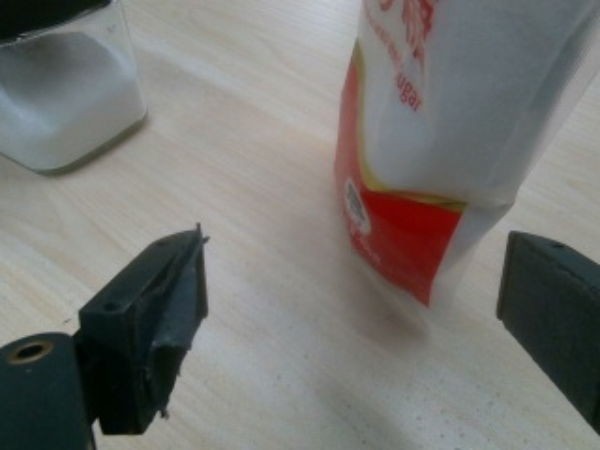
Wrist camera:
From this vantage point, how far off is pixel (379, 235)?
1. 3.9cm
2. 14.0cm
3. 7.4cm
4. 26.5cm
2
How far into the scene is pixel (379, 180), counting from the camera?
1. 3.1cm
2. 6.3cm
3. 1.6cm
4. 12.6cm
4
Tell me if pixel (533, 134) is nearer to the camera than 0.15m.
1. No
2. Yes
2
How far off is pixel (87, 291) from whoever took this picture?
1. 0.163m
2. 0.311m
1
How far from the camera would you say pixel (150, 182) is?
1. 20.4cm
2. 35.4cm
1
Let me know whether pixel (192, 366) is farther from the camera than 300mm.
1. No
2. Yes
1
